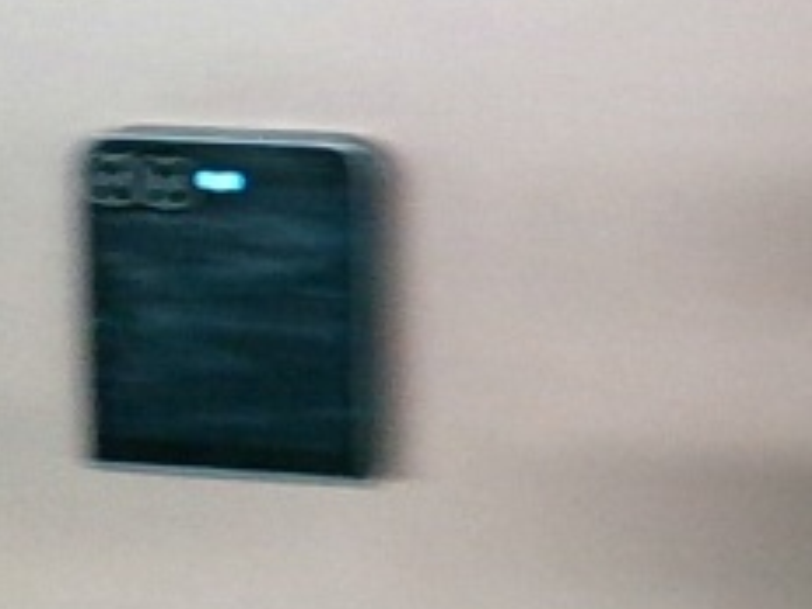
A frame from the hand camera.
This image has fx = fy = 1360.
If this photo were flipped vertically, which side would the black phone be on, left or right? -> left
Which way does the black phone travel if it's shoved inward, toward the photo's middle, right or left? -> right
